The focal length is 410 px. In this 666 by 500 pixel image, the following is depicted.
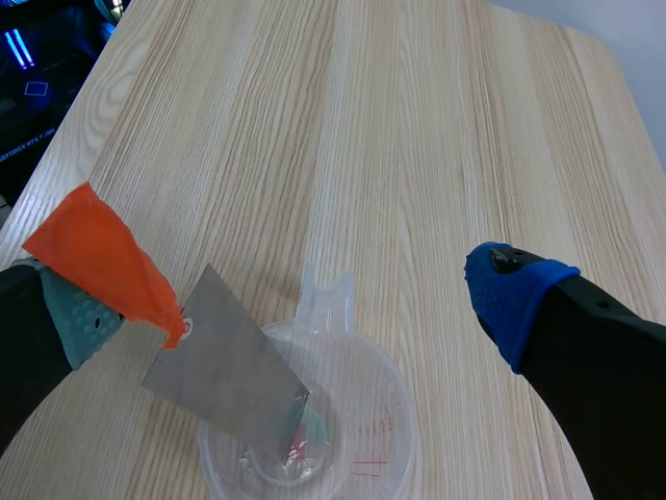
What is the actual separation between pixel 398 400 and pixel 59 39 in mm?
1111

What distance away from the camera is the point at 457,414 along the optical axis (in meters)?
0.279

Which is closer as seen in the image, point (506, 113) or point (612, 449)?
point (612, 449)

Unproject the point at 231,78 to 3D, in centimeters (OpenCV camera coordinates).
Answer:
(-10.0, -15.8, 37.8)

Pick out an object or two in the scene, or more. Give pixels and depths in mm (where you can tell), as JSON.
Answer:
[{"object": "grey metal plate", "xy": [223, 366]}, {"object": "clear measuring beaker", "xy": [312, 426]}, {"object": "orange tag", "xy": [105, 260], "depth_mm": 93}]

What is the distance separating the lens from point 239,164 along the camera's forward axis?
336 mm

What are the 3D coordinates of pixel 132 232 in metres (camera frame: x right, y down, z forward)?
(-0.147, -0.011, 0.289)

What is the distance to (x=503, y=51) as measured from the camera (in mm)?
498

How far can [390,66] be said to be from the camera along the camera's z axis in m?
0.437

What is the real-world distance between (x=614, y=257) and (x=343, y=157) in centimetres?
27.0

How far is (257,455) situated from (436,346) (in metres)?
0.143

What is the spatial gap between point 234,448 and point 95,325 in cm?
17.0

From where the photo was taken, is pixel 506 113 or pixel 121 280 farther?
pixel 506 113

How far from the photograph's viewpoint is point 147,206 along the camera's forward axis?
11.84 inches

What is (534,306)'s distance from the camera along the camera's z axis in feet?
0.285

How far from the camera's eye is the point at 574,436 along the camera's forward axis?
7.8cm

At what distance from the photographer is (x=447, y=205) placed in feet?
1.195

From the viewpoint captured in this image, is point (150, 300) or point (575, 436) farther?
point (150, 300)
